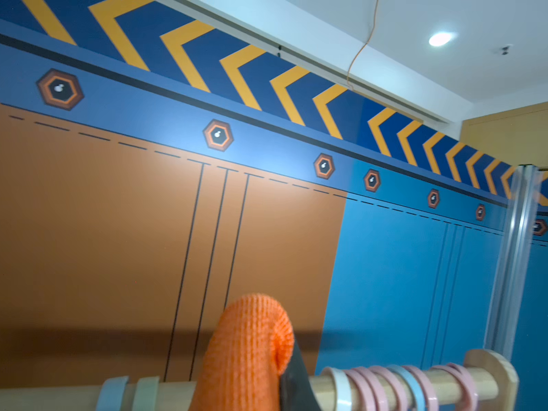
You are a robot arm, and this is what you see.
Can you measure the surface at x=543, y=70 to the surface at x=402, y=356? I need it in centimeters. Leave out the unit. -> 241.8
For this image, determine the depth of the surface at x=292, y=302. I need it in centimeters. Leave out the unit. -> 42.7
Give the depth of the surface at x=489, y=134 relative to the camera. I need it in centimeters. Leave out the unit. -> 209.8
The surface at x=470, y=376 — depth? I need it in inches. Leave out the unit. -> 9.9
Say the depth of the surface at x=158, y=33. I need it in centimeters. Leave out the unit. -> 31.9
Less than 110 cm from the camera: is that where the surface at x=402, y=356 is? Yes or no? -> yes
